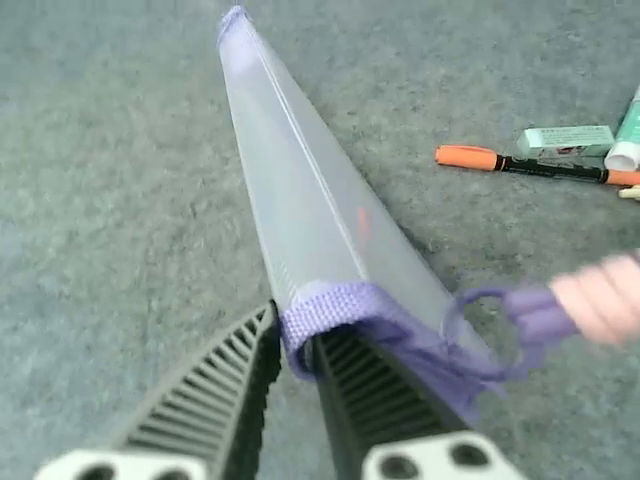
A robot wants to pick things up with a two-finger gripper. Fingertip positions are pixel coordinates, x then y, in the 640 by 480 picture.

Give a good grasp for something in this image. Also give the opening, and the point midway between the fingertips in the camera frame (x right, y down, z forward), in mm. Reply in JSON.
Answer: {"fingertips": [[471, 133], [473, 188]], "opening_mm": 48, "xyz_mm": [109, -56, 320]}

